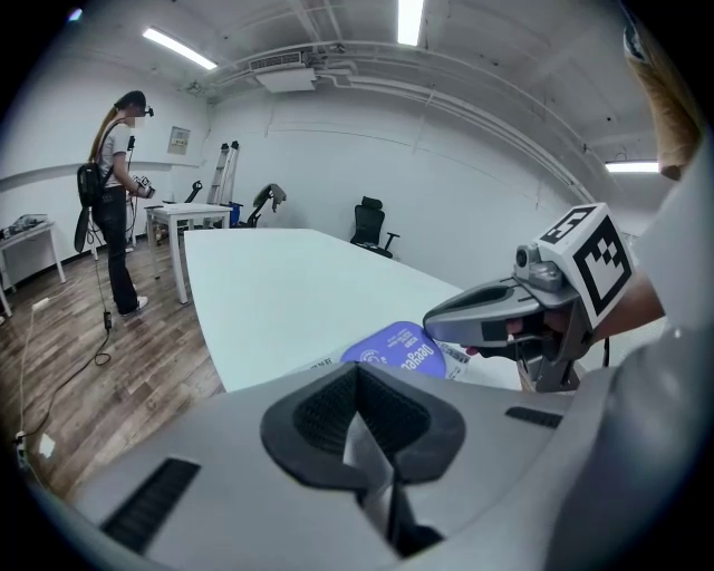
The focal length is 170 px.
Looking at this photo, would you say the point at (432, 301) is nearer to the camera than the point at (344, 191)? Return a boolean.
True

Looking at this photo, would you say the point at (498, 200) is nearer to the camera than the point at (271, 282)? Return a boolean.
False

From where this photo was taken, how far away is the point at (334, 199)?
The depth is 2.57 metres.

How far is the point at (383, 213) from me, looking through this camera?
I'd say 2.53 metres.

